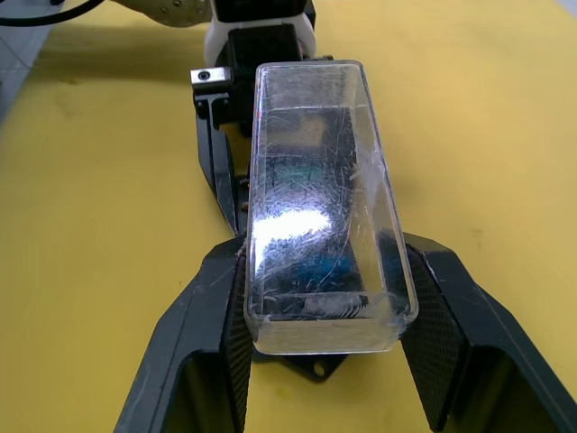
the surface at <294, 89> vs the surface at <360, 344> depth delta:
3 cm
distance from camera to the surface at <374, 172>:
10 cm
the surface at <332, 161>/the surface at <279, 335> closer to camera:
The surface at <279, 335>
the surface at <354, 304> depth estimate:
7 cm
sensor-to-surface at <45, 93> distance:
22 cm
